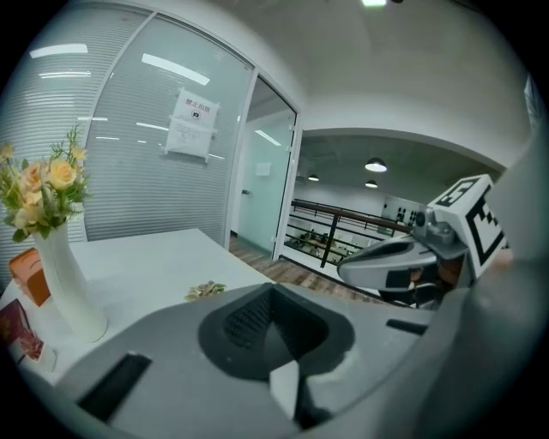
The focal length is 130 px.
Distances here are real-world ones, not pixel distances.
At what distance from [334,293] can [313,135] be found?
2409 mm

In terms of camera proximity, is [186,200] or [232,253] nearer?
[186,200]

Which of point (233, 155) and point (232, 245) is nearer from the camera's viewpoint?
point (233, 155)

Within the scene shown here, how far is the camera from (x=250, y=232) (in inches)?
94.56

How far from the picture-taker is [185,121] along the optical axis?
66.1 centimetres

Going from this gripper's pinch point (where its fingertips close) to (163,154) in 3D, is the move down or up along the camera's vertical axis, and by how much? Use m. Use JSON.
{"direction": "up", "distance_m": 0.478}

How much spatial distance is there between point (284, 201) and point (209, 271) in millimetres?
1644

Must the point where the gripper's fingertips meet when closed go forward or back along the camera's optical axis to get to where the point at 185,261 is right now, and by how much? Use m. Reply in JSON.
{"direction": "forward", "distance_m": 0.337}

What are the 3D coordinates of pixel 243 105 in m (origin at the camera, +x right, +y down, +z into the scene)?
(-0.274, -1.064, 0.962)

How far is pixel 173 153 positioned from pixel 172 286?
2.757 ft

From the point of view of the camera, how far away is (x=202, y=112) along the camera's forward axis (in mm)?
724

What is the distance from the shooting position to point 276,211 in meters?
2.027

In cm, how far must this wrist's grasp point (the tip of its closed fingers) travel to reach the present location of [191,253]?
55.0

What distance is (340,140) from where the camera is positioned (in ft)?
11.407

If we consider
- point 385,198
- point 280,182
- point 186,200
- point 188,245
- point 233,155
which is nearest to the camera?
point 188,245

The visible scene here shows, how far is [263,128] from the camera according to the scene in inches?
80.63

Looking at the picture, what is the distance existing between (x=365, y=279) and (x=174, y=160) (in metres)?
1.077

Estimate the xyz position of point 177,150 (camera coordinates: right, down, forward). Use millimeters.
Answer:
(-641, -471, 702)

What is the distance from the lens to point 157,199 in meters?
0.694

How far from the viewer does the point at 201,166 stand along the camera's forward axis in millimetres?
880

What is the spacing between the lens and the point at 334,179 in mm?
5585

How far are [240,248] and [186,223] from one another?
57.96 inches

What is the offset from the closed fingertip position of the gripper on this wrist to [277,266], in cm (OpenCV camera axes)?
(6.7, 66.2, 181.5)

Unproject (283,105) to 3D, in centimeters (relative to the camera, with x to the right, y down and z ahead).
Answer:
(15.8, -166.8, 151.3)

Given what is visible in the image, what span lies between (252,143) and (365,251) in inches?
102.15

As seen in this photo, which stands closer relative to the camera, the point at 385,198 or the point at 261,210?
the point at 261,210

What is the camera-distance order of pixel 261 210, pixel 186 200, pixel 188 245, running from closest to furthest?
1. pixel 188 245
2. pixel 186 200
3. pixel 261 210
